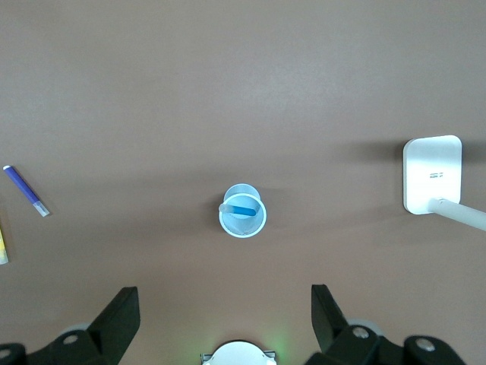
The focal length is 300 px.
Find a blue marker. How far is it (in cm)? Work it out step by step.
Pixel: (9, 170)
Edges: (6, 166), (47, 215)
Apparent span = √((47 - 6)² + (215 - 166)²) = 64 px
Real span ≈ 13.3 cm
Distance from the camera = focal length × real span / apparent span = 300 × 13.3 / 64 = 62.3 cm
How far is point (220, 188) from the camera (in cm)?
65.4
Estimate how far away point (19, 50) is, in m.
0.59
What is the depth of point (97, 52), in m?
0.59
